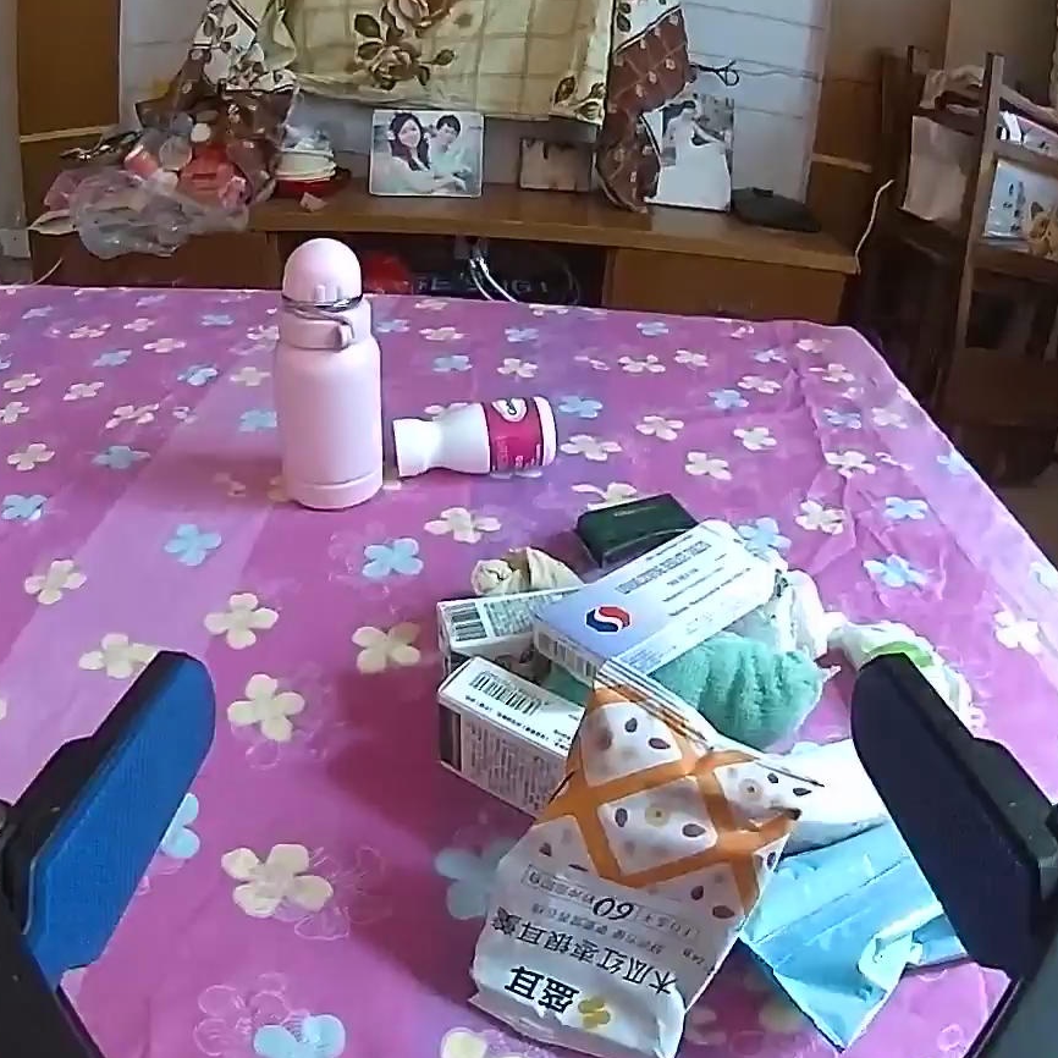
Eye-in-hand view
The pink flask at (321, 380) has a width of 6.5 centimetres.
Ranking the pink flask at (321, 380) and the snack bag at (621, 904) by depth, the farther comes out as the pink flask.
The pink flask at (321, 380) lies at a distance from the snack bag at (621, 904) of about 32.8 centimetres.
